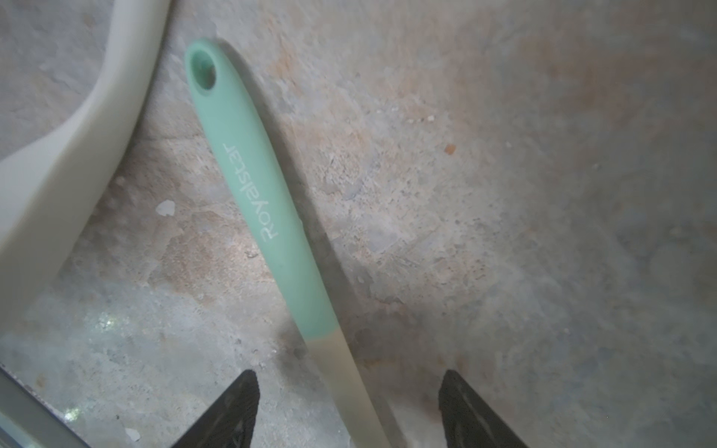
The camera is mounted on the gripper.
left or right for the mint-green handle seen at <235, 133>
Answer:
left
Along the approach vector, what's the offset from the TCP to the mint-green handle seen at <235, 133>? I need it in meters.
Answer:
0.032
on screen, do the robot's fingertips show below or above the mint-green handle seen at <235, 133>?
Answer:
below
